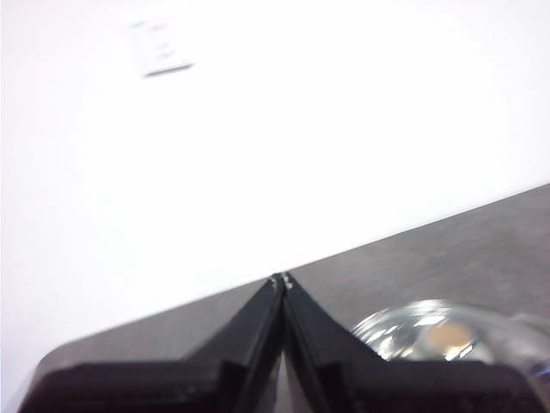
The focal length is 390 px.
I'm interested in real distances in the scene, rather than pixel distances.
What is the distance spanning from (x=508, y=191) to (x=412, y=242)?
12.89 inches

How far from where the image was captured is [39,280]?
2.401ft

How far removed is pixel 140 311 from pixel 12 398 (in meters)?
0.28

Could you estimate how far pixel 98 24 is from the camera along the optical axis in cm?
64.9

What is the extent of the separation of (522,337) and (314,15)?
619mm

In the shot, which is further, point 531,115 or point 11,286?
point 531,115

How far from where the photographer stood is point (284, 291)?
0.376 feet

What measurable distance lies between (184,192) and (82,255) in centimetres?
22.4

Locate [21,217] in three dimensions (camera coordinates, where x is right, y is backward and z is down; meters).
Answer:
(-0.458, -0.693, 0.018)

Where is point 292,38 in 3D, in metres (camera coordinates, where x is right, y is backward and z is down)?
(0.021, -0.733, -0.316)

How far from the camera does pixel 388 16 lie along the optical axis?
30.06 inches

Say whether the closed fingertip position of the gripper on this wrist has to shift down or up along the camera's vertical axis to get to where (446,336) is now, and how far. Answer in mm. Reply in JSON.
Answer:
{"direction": "down", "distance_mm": 91}

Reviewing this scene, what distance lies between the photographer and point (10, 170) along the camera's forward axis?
26.33 inches

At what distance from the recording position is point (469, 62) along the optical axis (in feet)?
2.74

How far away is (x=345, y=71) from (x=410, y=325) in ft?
1.67

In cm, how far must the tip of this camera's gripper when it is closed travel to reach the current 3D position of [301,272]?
74.2

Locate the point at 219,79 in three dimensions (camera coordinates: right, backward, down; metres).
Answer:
(-0.114, -0.721, -0.235)

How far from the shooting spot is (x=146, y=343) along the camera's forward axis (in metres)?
0.74

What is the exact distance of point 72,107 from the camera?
0.67 metres

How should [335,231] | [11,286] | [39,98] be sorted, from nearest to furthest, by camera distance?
[39,98] < [11,286] < [335,231]

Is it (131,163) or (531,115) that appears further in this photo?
(531,115)

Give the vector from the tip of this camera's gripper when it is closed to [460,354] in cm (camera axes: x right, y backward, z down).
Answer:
(15.5, -20.6, 10.1)

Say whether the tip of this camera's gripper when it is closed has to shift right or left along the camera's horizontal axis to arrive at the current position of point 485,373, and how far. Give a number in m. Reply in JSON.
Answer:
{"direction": "right", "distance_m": 0.029}

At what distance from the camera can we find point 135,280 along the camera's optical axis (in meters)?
0.79

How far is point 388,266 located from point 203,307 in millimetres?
397

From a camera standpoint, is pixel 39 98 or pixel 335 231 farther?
pixel 335 231

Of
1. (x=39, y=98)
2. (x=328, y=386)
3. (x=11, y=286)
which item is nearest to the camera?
(x=328, y=386)
